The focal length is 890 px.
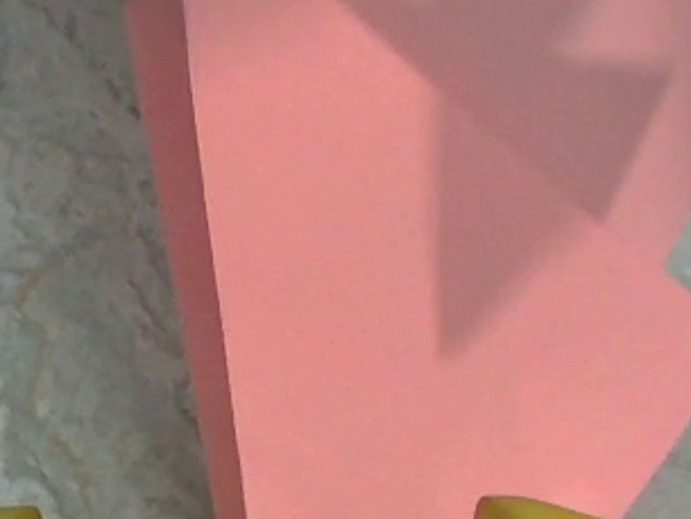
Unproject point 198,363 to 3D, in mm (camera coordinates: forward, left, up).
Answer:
(134, 23, -16)

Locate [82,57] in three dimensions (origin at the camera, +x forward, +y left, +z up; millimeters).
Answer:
(146, 45, 35)

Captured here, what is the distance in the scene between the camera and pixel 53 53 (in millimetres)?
146

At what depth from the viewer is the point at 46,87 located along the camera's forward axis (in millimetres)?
144

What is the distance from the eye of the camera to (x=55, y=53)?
0.15m

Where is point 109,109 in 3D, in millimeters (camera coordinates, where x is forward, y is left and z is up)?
(144, 40, 25)

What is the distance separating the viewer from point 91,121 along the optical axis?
5.66 inches

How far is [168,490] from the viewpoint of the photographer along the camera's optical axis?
131 millimetres

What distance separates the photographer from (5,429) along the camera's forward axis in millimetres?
130

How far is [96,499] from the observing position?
12.9 cm

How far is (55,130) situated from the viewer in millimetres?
143

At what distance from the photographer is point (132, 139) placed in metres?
0.14
